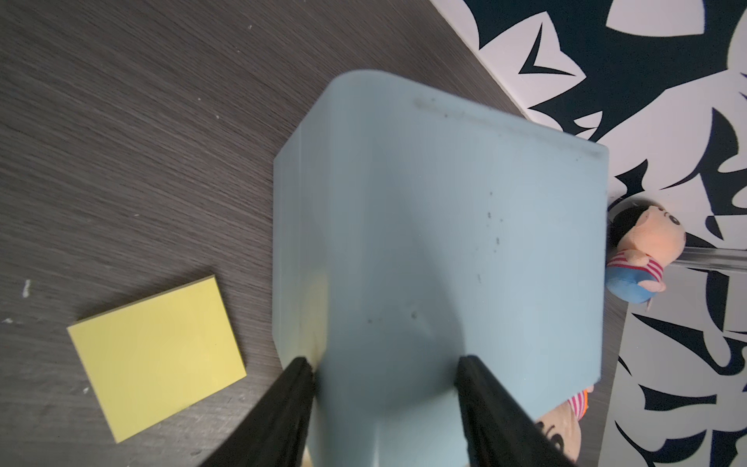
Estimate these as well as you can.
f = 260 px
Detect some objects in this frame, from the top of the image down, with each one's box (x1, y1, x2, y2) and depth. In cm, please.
1. small plush doll: [605, 206, 686, 304], 46.6 cm
2. yellow sticky note pad: [68, 276, 246, 442], 17.3 cm
3. small plush doll: [535, 386, 594, 462], 28.5 cm

